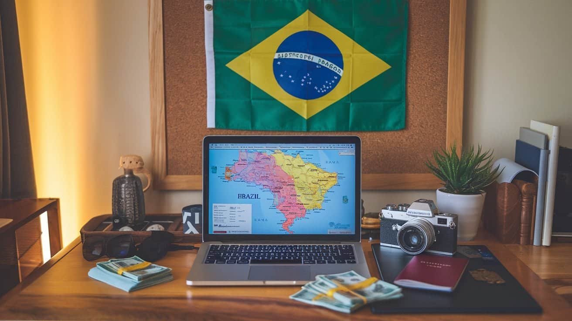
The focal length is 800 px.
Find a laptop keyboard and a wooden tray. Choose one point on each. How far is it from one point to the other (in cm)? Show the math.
Laptop keyboard: pixel (280, 254), depth: about 141.5 cm
Wooden tray: pixel (139, 236), depth: about 148.8 cm
Offset in the image plane: about 26.5 cm
Depth offset = 148.8 - 141.5 = 7.3 cm
Distance = sqrt(offset in the image plane^2 + depth offset^2) = sqrt(26.5^2 + 7.3^2) = 27.5 cm
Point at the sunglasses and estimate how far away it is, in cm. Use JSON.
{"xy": [130, 247], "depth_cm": 142.4}
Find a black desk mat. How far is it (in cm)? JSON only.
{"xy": [461, 295], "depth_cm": 126.4}
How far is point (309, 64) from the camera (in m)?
1.624
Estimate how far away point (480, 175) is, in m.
1.525
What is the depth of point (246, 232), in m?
1.484
